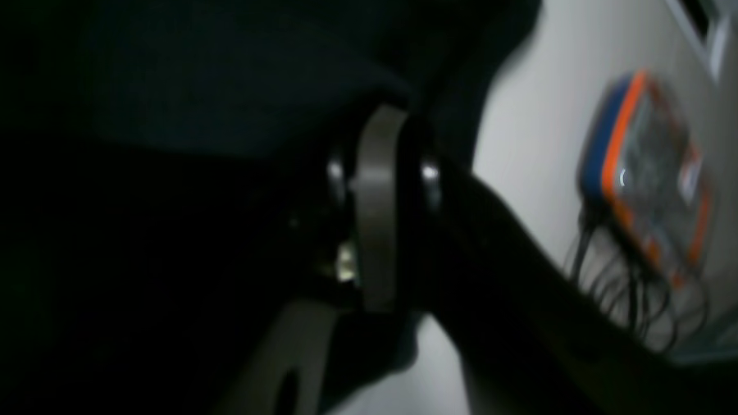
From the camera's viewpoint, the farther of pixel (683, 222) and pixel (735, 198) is pixel (735, 198).
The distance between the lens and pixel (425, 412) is 25.2 cm.
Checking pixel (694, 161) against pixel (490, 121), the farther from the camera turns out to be pixel (694, 161).
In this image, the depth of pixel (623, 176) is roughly 30.2 cm.
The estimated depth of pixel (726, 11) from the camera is 44.8 cm.
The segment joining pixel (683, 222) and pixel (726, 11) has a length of 26.9 cm.
